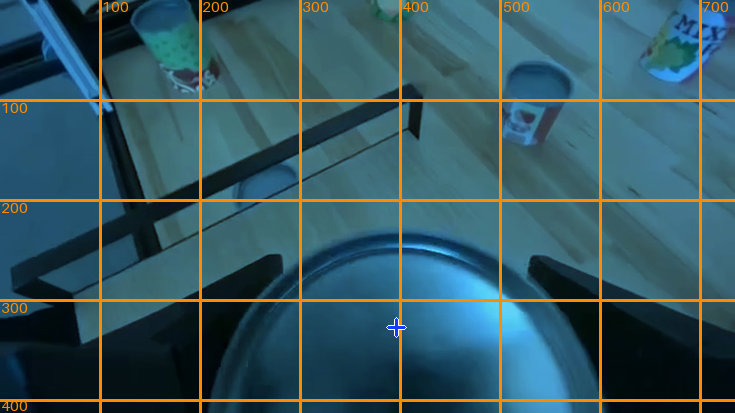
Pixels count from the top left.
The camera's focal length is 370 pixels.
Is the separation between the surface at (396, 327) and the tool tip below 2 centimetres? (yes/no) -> no
